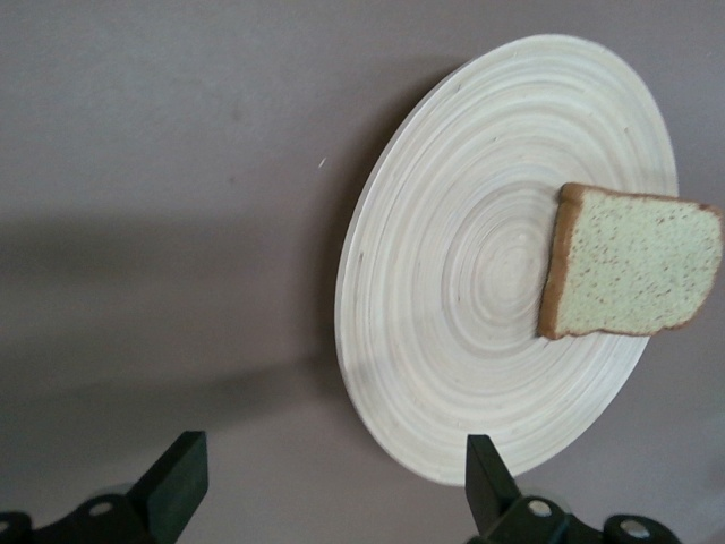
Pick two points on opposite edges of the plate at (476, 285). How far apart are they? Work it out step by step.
Actual size ≈ 28.7 cm
Edges: (456, 485), (547, 35)
Size in pixels = √((547 − 456)² + (485 − 35)²) = 459 px
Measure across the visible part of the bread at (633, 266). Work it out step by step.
Actual size ≈ 10.8 cm
Edges: (623, 335), (644, 194)
Size in pixels = √((644 − 623)² + (335 − 194)²) = 143 px
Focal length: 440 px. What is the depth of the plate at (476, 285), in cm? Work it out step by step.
Distance = focal length × actual size / size in pixels = 440 × 28.7 / 459 = 27.5 cm
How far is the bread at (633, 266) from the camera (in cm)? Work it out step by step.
Distance = focal length × actual size / size in pixels = 440 × 10.8 / 143 = 33.2 cm
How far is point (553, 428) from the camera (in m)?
0.348
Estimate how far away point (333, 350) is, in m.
0.279
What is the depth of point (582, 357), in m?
0.360
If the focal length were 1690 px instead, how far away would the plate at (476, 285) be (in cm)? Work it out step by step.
Distance = focal length × actual size / size in pixels = 1690 × 28.7 / 459 = 105.7 cm
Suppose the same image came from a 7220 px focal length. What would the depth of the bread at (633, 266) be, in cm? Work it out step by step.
Distance = focal length × actual size / size in pixels = 7220 × 10.8 / 143 = 545.3 cm
